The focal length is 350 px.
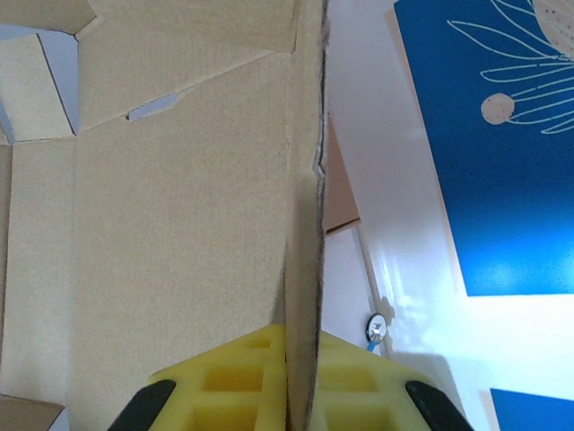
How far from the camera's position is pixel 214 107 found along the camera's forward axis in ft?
0.49

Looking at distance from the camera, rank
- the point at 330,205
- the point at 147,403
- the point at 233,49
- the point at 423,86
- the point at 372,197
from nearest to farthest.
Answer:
the point at 147,403
the point at 233,49
the point at 330,205
the point at 423,86
the point at 372,197

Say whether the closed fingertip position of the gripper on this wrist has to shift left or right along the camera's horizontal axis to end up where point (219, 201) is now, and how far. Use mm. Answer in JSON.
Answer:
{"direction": "left", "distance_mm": 29}

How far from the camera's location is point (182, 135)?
0.16 metres

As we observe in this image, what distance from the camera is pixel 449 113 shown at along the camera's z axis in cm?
46.2

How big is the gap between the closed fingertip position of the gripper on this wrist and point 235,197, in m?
0.07

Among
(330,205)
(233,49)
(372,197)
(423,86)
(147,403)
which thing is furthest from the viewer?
(372,197)

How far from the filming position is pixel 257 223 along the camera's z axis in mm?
140

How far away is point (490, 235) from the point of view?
0.45 m

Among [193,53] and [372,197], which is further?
[372,197]

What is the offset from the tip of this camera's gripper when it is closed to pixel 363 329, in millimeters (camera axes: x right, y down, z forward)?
(112, 132, 415)

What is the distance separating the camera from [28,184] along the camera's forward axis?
0.20 m

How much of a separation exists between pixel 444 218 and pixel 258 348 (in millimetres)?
466

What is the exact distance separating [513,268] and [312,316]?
0.47 meters

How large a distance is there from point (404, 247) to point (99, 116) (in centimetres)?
45.3

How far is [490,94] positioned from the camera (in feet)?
1.41

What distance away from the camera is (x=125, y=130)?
17.5 cm

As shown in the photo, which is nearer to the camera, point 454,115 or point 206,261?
point 206,261

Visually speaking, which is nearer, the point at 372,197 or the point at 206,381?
the point at 206,381

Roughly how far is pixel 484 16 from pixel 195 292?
47.6 centimetres

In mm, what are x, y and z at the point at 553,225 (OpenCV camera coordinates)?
(310, 12, 403)

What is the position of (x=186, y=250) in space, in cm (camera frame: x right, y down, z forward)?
(-4.4, 1.6, 15.8)

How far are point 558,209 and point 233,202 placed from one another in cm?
41.7

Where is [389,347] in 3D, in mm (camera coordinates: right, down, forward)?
(167, 210, 561)

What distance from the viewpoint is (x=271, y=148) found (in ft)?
0.45

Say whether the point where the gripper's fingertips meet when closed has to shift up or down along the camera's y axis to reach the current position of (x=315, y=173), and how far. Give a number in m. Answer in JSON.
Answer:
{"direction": "up", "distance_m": 0.041}

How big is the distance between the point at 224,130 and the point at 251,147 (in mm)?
16
